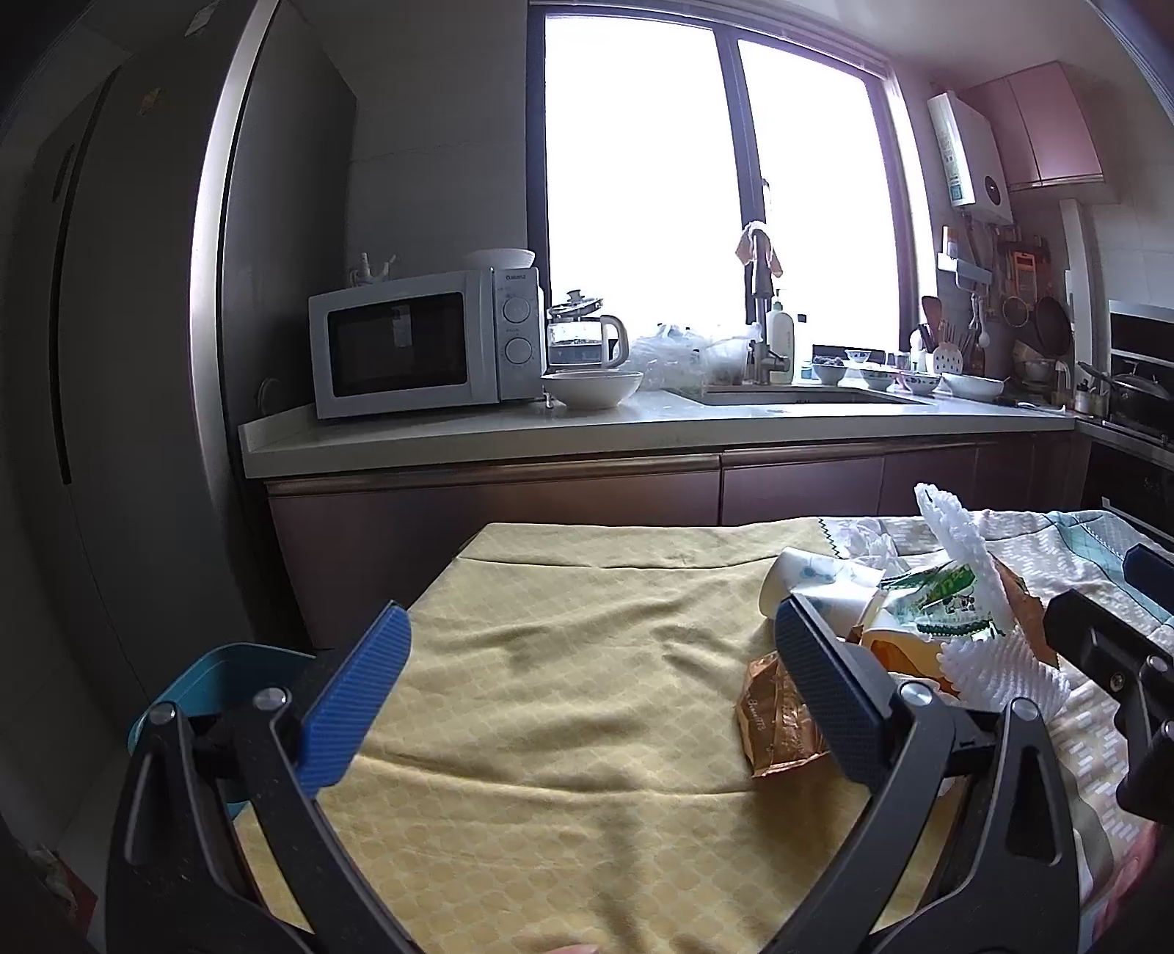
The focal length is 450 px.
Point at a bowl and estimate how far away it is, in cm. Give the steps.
Pixel: (593, 389)
Edges: (545, 389), (637, 389)
Apparent span = 637 - 545 = 92 px
Physical span ≈ 15.9 cm
Depth = focal length × physical span / apparent span = 450 × 15.9 / 92 = 77.8 cm
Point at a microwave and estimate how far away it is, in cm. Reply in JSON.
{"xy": [454, 339], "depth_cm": 73.7}
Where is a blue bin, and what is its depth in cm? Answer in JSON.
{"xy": [238, 677], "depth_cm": 31.3}
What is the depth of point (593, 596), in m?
0.343
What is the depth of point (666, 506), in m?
0.656
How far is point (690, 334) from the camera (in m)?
1.113
